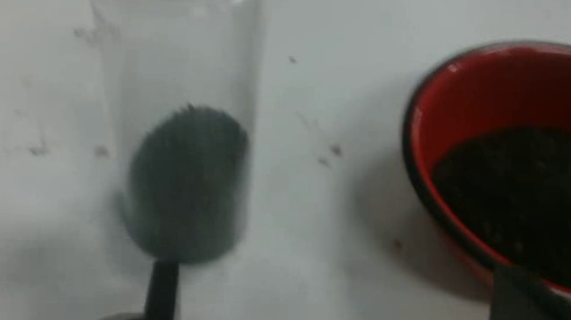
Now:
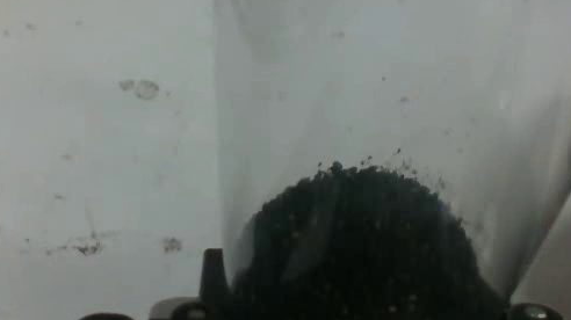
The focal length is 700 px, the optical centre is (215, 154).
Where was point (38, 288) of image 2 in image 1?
out of view
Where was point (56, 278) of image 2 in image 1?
[12, 170]
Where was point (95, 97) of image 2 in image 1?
[53, 40]
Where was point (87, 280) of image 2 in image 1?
[35, 172]
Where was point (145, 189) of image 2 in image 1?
[85, 111]
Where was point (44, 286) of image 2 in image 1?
[3, 175]
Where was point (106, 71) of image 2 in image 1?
[63, 20]
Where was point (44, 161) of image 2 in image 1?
[9, 86]
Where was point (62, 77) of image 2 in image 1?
[27, 23]
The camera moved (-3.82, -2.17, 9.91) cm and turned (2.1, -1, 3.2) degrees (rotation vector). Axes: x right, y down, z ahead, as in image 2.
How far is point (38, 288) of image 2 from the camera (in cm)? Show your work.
Same point in image 1: out of view, so can't triangulate
Depth ~ 28.3 cm
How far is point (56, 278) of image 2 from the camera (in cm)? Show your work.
Same point in image 1: (12, 170)
Lens distortion: small
With the camera's turn undone = (12, 170) rotated by (-2.1, 1, -3.2) degrees = (27, 206)
Parallax in y = 206 - 278 = -72 px
Pixels from centre = 206 - 154 = 52 px
Depth = (focal length * move down - pixels from centre * move ahead) / parallax = (700 * (-2.17) - 52 * 9.91) / (-72) = (-1519 - 515.32) / (-72) = -2034.32 / (-72) = 28.3 cm
